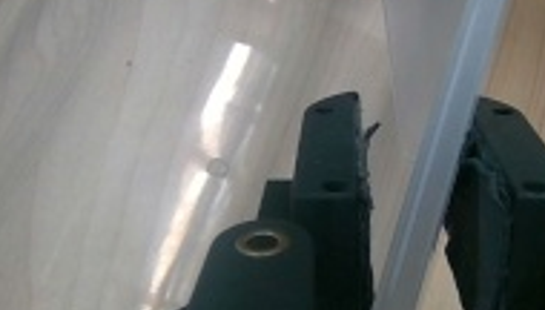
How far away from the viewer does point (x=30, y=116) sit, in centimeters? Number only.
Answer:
22
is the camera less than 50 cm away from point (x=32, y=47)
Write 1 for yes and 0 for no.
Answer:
1
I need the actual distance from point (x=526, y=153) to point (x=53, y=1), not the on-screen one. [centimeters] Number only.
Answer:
20
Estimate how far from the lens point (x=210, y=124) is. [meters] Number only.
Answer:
0.20
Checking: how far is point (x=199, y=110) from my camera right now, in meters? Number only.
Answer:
0.20
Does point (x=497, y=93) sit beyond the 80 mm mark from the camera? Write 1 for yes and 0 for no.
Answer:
1
